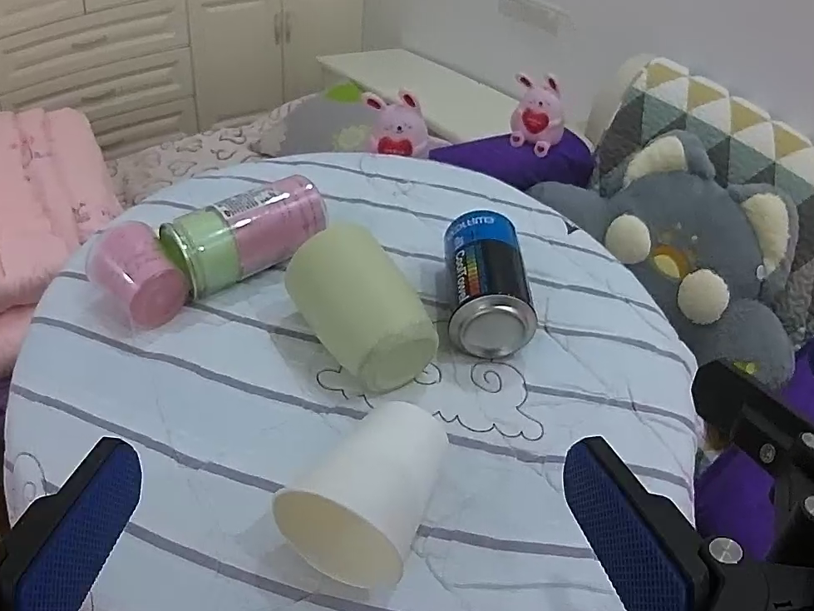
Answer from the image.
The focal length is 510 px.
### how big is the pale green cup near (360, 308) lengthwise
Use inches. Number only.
4.7

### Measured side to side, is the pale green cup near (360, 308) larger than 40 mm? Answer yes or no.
yes

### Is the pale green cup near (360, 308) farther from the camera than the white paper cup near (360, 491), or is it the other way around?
pale green cup

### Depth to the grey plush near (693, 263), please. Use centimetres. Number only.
73.3

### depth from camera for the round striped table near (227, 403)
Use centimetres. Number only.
33.3

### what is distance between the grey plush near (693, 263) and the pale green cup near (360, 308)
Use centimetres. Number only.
71.0

